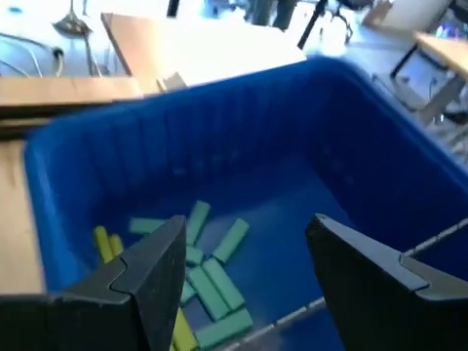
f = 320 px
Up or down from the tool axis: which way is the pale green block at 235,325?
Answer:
Down.
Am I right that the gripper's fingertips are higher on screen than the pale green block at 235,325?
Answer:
Yes.
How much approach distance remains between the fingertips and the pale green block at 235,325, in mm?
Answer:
Approximately 221 millimeters.
